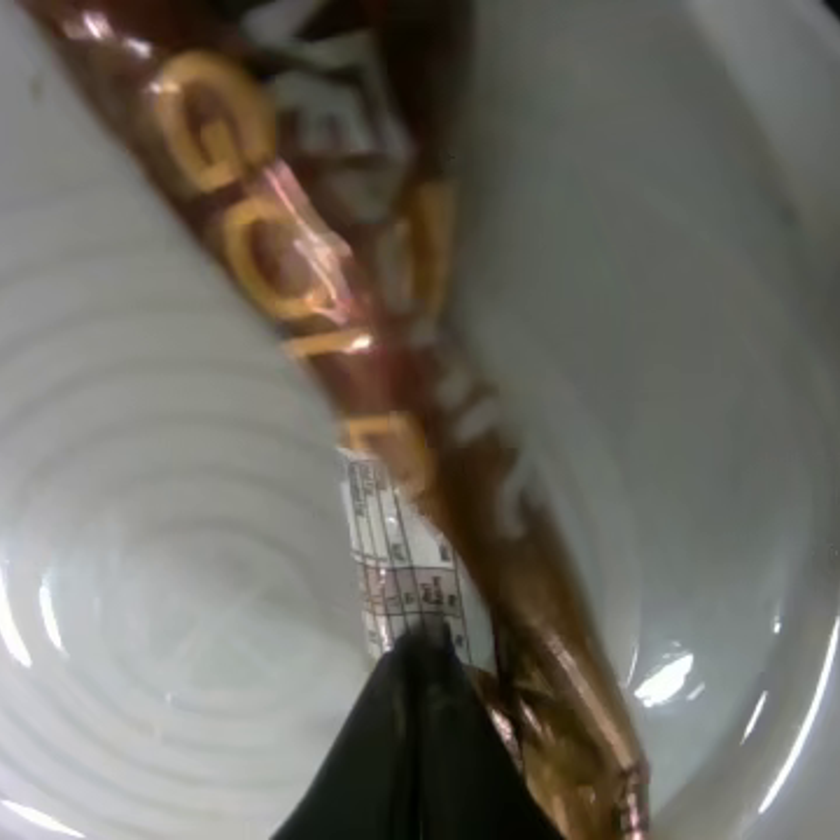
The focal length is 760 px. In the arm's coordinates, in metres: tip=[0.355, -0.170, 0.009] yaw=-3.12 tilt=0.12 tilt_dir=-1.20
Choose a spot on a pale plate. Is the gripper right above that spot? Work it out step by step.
Pale plate: pixel (22, 621)
Spot straight below the gripper: (424, 622)
Offset right in the image: about -0.060 m
Offset up in the image: about -0.002 m
Image right, in the arm's axes = (cos(yaw), sin(yaw)) = (cos(-3.12), sin(-3.12)) = (-1.000, -0.022)
Image up, in the arm's axes = (-sin(yaw), cos(yaw)) = (0.022, -1.000)
Move = offset right * image right + offset up * image up = -0.060 * (-1.000, -0.022) + (-0.002) * (0.022, -1.000) = (0.060, 0.003) m
Goal = tip + move = (0.355, -0.170) + (0.060, 0.003) = (0.415, -0.167) m
Distance to move = sqrt(0.060^2 + 0.003^2) = 0.060 m
Lined up (within 0.02 m)? 0.060 >= 0.02, so no
